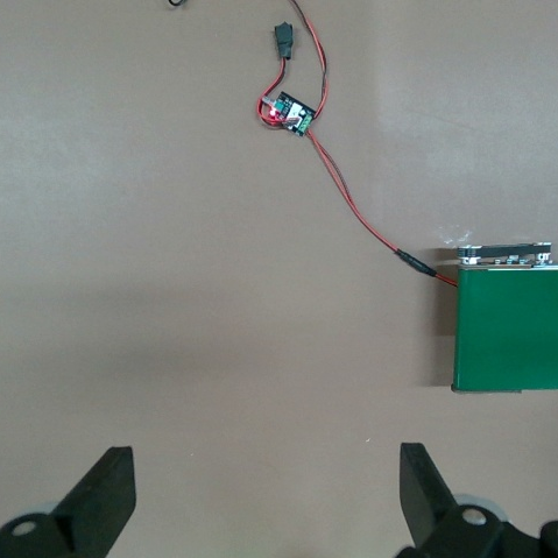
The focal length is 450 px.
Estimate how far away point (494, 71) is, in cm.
54.7
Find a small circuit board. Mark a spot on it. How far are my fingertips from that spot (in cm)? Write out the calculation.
Where the fingertips would meet: at (270, 455), depth: about 16.4 cm
Small circuit board: at (288, 107), depth: about 54.9 cm
Forward = object depth - fingertip depth = 54.9 - 16.4 = 38.5 cm
Right of the fingertips: about -0.2 cm
Down from the fingertips: about -27.8 cm
Total distance = sqrt(forward^2 + right^2 + down^2) = sqrt(38.5^2 + (-0.2)^2 + (-27.8)^2) = 47.5 cm
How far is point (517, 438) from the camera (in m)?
0.63
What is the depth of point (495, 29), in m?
0.54
